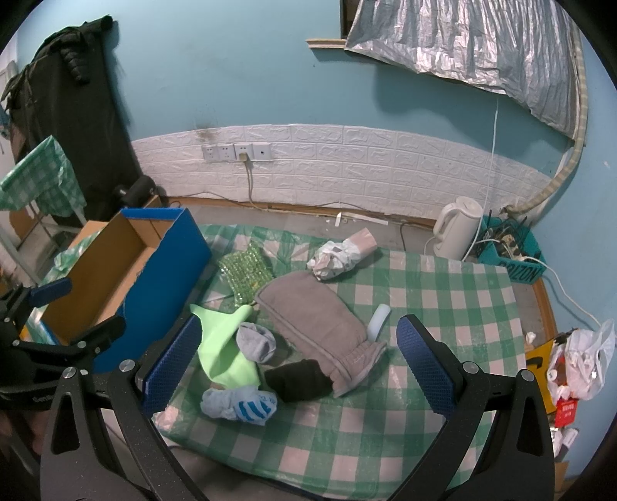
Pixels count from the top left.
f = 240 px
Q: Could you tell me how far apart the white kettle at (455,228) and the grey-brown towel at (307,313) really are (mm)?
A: approximately 710 mm
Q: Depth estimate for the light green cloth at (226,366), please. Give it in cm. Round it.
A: approximately 29 cm
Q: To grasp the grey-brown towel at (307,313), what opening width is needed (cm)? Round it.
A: approximately 9 cm
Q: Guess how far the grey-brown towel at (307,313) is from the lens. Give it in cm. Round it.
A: approximately 31 cm
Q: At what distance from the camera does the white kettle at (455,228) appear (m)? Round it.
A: approximately 0.73 m
